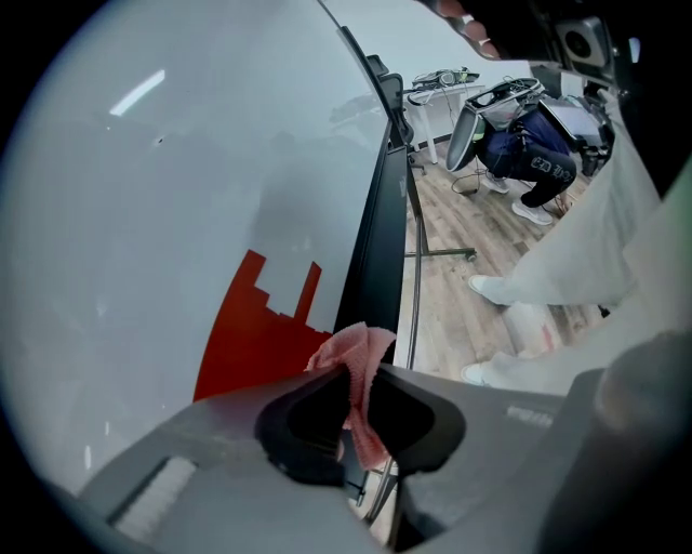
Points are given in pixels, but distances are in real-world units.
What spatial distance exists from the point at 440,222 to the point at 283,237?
1394 mm

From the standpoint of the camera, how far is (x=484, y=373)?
60.2 cm

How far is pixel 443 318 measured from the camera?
841 mm

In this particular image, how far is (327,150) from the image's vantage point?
12.8cm

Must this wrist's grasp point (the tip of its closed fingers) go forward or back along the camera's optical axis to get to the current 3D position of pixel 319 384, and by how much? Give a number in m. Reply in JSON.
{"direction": "back", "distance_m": 0.041}

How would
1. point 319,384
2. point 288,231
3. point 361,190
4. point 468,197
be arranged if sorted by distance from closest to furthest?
point 319,384 → point 288,231 → point 361,190 → point 468,197

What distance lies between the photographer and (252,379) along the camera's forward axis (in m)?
0.07

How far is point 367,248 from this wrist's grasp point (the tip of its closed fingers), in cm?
10.4

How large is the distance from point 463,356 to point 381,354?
0.89m

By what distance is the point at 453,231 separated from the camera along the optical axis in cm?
109.5

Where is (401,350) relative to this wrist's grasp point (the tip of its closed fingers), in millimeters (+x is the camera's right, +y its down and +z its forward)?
(255, 326, 723)

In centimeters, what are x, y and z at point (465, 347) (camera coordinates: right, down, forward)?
(58.3, 35.1, 71.9)

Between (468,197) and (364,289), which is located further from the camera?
(468,197)

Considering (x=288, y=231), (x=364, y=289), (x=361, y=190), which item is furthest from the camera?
(x=361, y=190)

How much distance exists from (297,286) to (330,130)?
6.47 inches

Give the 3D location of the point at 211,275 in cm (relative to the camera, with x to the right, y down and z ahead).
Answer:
(-6.0, -0.2, 5.6)

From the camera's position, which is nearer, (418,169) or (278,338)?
(278,338)

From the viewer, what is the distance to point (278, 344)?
82 millimetres

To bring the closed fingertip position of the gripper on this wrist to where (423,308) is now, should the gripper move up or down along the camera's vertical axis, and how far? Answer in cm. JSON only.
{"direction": "down", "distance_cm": 11.5}

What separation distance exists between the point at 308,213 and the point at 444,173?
6.723 ft

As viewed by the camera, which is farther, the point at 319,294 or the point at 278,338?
the point at 319,294

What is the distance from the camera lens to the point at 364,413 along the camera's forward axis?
0.09m

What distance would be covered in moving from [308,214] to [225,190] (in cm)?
5.6

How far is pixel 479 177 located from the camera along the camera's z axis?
1.24 m

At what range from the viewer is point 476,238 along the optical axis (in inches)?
38.84

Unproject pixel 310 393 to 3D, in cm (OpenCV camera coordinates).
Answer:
(-1.8, 4.9, 6.1)

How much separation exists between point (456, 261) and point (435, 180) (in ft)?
3.56
